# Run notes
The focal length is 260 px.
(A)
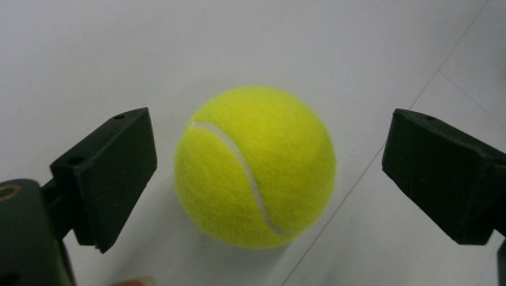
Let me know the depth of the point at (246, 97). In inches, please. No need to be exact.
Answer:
about 3 inches
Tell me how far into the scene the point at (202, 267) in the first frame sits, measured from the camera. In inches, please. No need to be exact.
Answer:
about 5 inches
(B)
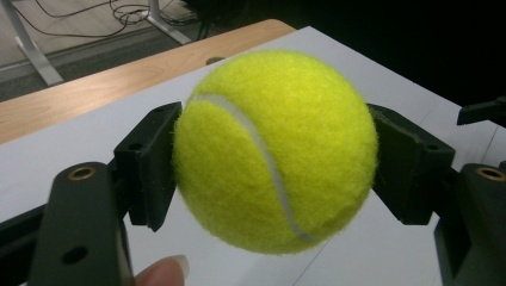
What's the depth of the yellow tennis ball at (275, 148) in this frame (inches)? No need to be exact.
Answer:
about 3 inches
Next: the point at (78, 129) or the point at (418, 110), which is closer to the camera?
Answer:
the point at (78, 129)
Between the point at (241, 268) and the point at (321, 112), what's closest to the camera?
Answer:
the point at (321, 112)
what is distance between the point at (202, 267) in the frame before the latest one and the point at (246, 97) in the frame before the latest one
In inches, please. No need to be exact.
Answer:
about 3 inches
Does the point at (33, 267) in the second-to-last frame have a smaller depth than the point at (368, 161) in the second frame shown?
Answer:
yes
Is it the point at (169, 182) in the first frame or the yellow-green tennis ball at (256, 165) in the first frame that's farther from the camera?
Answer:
the point at (169, 182) in the first frame
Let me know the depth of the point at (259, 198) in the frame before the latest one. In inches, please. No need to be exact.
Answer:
about 3 inches
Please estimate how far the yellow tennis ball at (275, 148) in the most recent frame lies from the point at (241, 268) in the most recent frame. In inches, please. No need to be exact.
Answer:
about 7 inches
